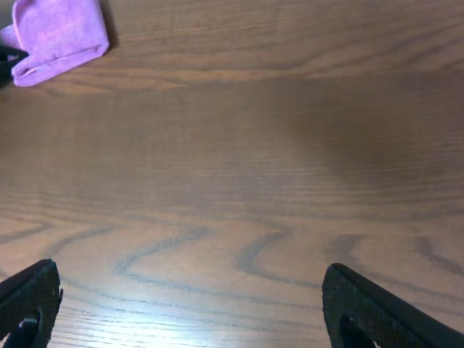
<question>What left-right shift would put the TCP in line with the purple cloth at (57, 30) (inches)? Positive means right.</question>
<answer>-7.2</answer>
<question>How far forward must the end effector still travel before its fingertips come level with the purple cloth at (57, 30) (inches)?</question>
<answer>15.8</answer>
